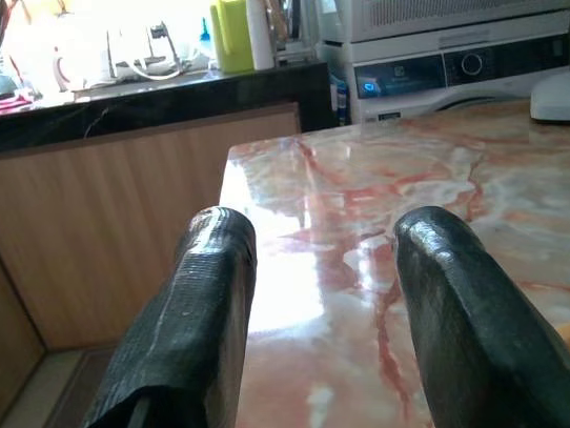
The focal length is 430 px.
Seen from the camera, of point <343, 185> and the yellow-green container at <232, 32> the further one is the yellow-green container at <232, 32>.
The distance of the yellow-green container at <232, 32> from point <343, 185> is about 29 inches.
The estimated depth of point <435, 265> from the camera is 3 inches.
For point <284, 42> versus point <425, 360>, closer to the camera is point <425, 360>.
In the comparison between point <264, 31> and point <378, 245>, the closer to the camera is point <378, 245>.
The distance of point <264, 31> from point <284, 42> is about 3 inches.
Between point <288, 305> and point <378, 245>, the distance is 5 inches.
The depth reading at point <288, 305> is 14 inches.
